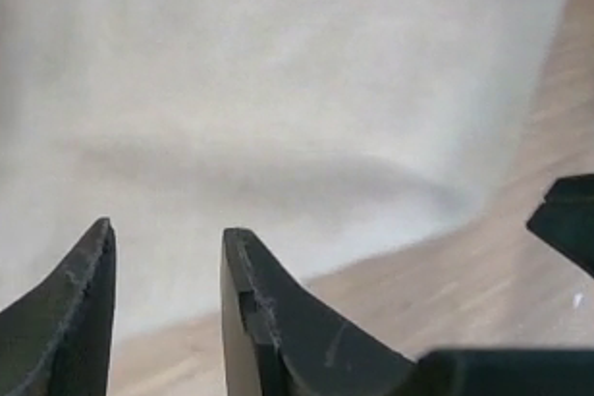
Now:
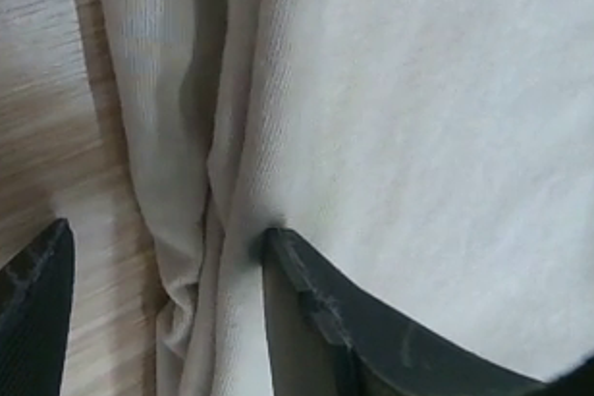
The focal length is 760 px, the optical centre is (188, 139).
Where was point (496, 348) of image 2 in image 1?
[273, 170]
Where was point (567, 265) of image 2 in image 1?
[347, 103]
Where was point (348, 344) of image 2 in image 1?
on the gripper
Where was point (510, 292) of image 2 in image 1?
[286, 110]
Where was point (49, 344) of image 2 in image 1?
on the gripper
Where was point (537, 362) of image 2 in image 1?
[316, 199]
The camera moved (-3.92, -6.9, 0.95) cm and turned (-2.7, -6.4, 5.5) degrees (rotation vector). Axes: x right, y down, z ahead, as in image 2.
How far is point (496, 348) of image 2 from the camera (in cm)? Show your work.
In image 1: (273, 170)
Lens distortion: small
With the camera's turn undone = (273, 170) rotated by (2.7, 6.4, -5.5) degrees = (361, 122)
Disparity in y = 122 - 348 = -226 px
Pixels from centre = 122 - 139 = -17 px
Depth = (focal length * move down - pixels from centre * move ahead) / disparity = (760 * (-6.9) - (-17) * 0.95) / (-226) = (-5244 - (-16.15)) / (-226) = -5227.85 / (-226) = 23.1 cm
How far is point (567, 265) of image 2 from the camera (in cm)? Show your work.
In image 1: (347, 103)
Lens distortion: small
With the camera's turn undone = (347, 103) rotated by (2.7, 6.4, -5.5) degrees = (433, 46)
Disparity in y = 46 - 265 = -219 px
Pixels from centre = 46 - 139 = -93 px
Depth = (focal length * move down - pixels from centre * move ahead) / disparity = (760 * (-6.9) - (-93) * 0.95) / (-219) = (-5244 - (-88.35)) / (-219) = -5155.65 / (-219) = 23.5 cm
